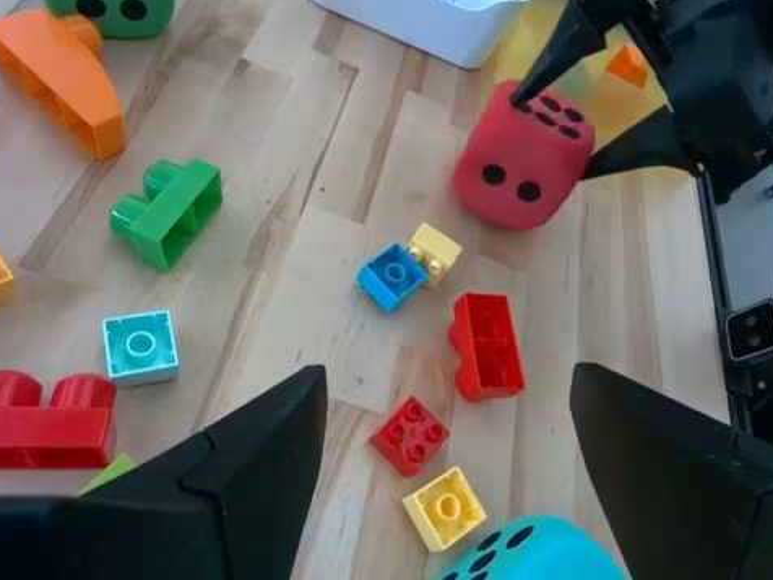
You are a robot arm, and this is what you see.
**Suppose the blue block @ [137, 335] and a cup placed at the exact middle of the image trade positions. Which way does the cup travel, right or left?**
Left.

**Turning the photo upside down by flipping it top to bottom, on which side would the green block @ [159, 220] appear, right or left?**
Left.

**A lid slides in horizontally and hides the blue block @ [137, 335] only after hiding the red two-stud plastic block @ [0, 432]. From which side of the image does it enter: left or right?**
Left.

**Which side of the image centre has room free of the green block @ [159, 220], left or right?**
Right.

